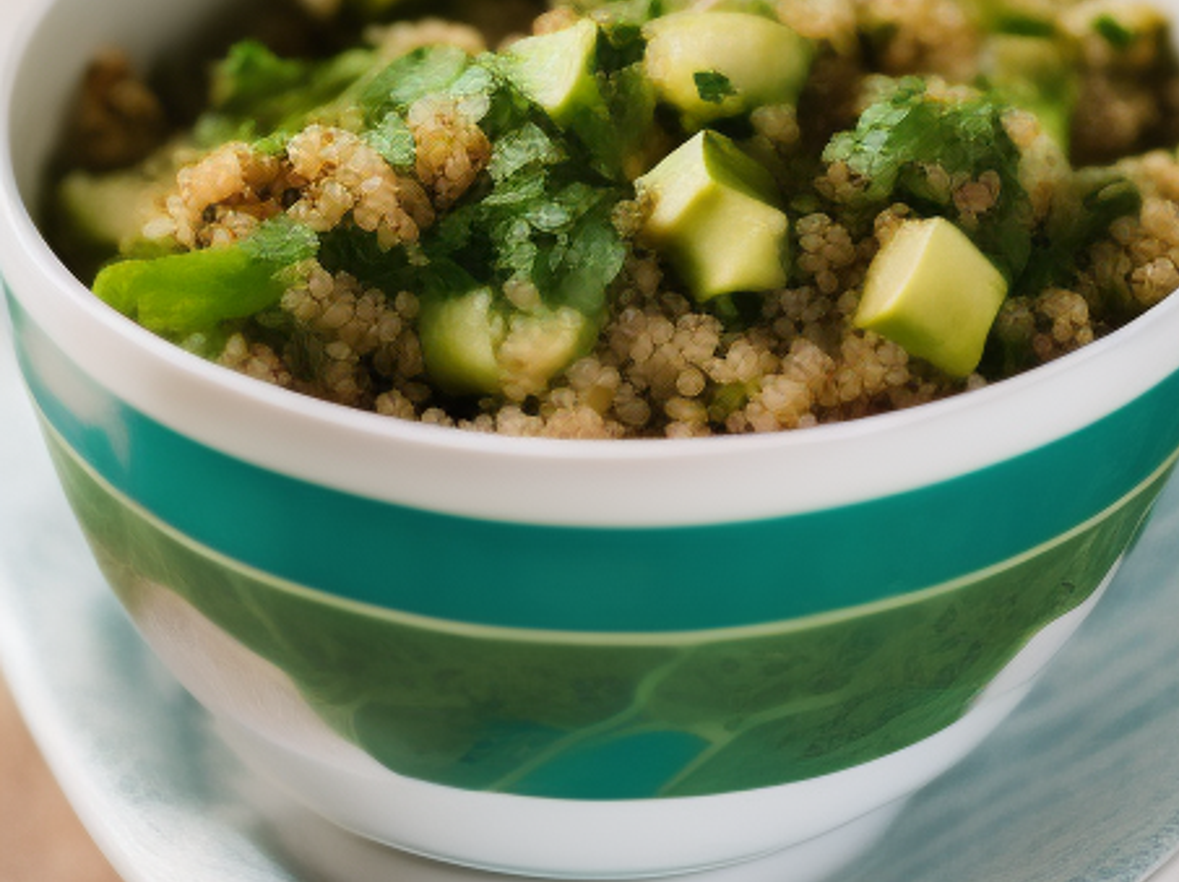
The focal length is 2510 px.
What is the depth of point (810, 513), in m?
0.24
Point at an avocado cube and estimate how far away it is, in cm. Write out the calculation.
Location: (498, 344)
Endpoints: (422, 342), (589, 344)
Span in pixels = √((589 − 422)² + (344 − 342)²) = 167 px
True span ≈ 1.7 cm
Depth = focal length × true span ÷ span in pixels = 2510 × 1.7 ÷ 167 = 25.6 cm
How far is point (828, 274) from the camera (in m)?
0.27
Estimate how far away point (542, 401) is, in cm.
25.5
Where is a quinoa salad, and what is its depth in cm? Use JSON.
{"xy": [651, 170], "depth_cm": 27.0}
